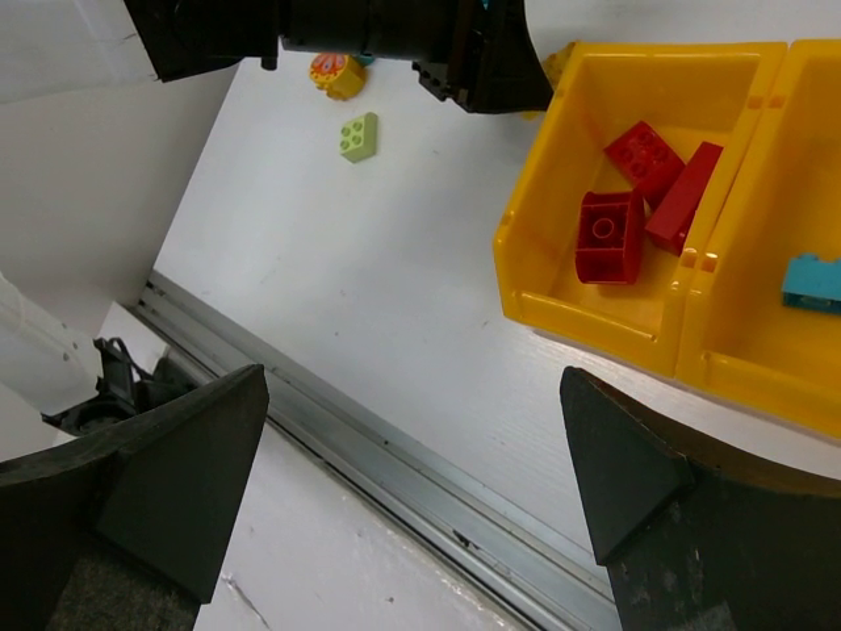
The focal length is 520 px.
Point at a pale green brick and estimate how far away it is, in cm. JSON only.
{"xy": [356, 138], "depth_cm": 52.0}
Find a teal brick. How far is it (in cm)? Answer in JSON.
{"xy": [812, 283], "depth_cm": 26.0}
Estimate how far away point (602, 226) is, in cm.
32.8
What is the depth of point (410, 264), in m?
0.46
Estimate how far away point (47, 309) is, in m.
0.71
